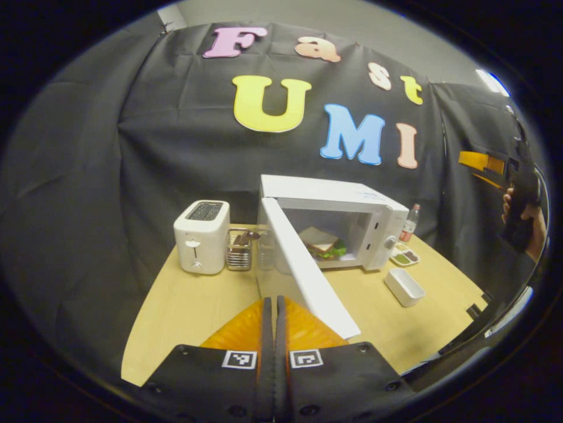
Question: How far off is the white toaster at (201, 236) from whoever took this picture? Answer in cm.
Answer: Around 43.0 centimetres.

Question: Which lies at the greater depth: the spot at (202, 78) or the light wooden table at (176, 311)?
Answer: The spot at (202, 78).

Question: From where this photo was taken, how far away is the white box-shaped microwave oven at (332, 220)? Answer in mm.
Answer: Around 662 millimetres.

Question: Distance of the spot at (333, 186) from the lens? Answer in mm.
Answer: Around 621 millimetres.

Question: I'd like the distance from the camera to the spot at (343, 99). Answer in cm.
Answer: Around 73.2 centimetres.

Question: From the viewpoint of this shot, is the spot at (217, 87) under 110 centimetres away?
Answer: Yes.

